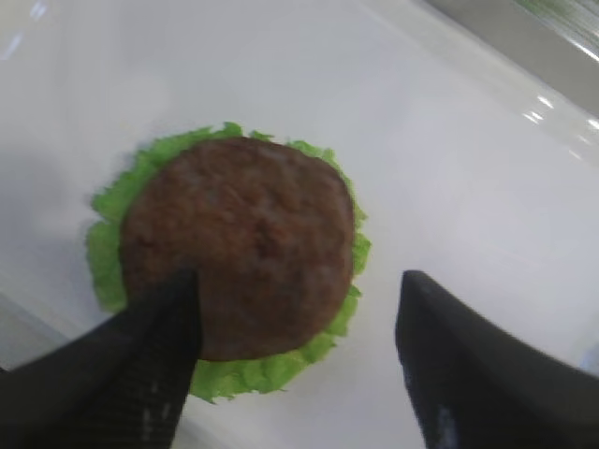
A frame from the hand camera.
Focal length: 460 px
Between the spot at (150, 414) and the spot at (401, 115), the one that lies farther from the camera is the spot at (401, 115).
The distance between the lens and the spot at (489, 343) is 3.2 inches.
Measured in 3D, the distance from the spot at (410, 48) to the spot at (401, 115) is 1.3 inches.
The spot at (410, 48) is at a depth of 8.6 inches.
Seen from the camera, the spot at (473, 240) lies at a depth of 8.6 inches.
